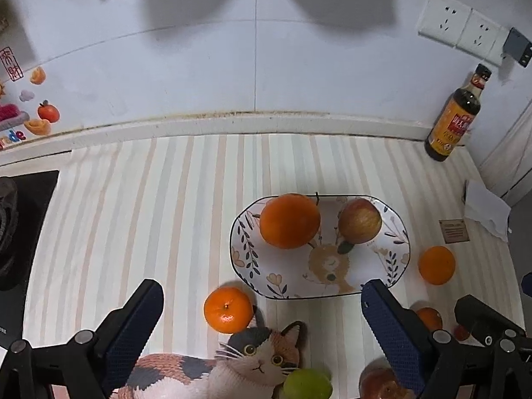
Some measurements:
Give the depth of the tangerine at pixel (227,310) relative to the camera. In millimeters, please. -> The tangerine at pixel (227,310) sits about 303 mm away.
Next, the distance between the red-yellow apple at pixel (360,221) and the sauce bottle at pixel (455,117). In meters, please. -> approx 0.318 m
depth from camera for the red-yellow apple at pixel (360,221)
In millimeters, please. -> 346 mm or so.
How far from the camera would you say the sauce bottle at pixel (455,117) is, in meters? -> The sauce bottle at pixel (455,117) sits about 0.395 m away.
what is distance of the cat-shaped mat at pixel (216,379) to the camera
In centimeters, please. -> 29.7 cm or so.
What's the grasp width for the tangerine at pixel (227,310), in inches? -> 2.5 in, roughly.
